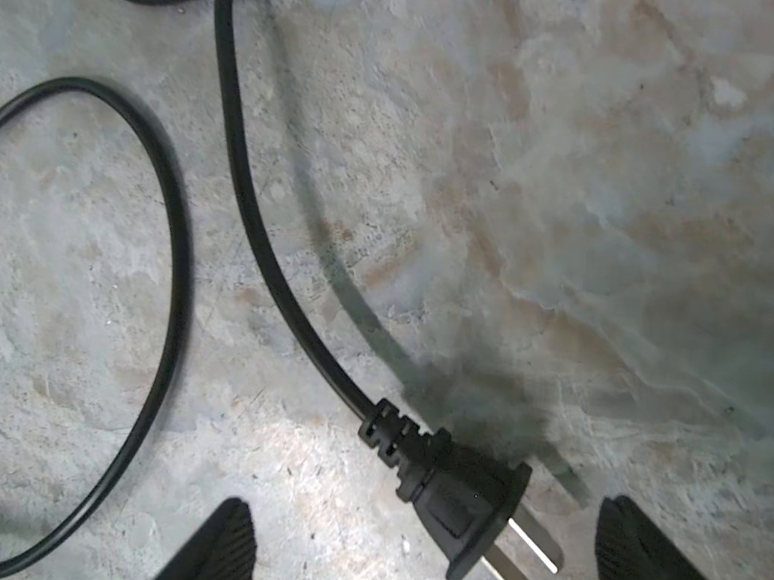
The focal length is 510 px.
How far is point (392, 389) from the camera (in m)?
0.14
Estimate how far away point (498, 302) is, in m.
0.13
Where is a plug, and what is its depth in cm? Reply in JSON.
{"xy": [463, 491], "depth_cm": 11.4}
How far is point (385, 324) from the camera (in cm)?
14.3
